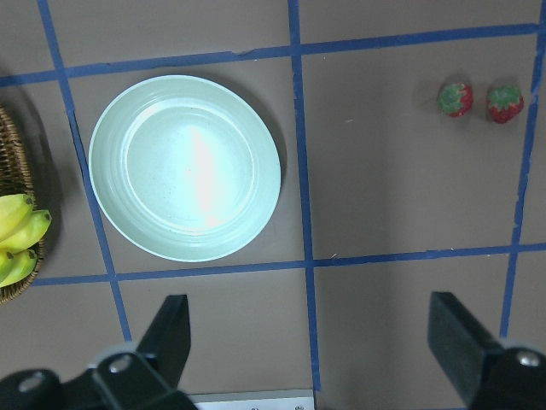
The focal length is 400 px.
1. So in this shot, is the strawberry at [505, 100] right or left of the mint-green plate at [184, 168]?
right
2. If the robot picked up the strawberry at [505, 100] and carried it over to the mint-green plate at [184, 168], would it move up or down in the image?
down
